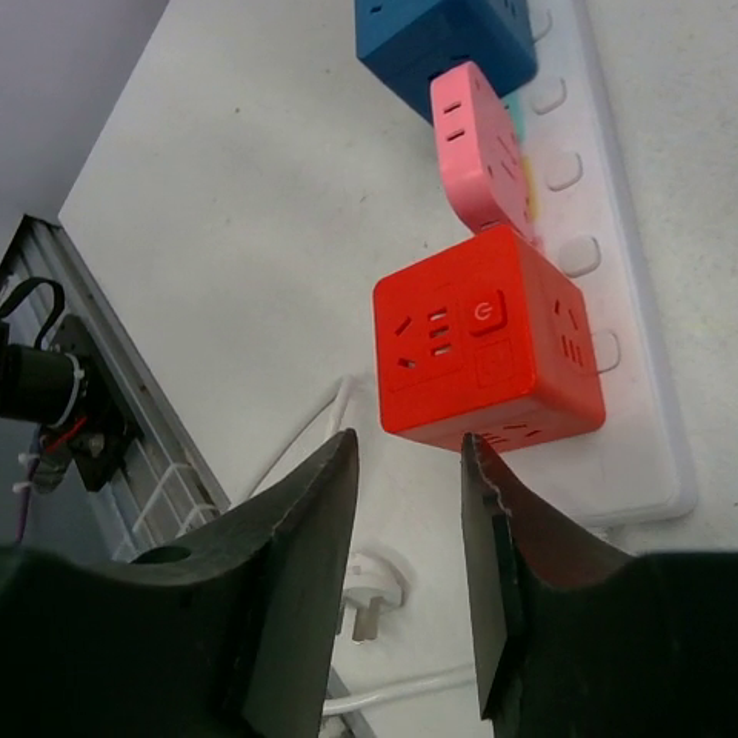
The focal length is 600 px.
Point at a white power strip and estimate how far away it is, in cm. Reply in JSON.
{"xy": [626, 472], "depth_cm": 21.0}
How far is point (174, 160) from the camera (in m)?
0.543
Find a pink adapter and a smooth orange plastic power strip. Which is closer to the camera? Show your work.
Pink adapter: pixel (483, 176), depth ≈ 21.1 cm
Smooth orange plastic power strip: pixel (483, 334), depth ≈ 18.7 cm
Compare the depths: 18.7 < 21.1
Closer: smooth orange plastic power strip
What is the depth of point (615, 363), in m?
0.222
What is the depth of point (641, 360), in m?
0.218
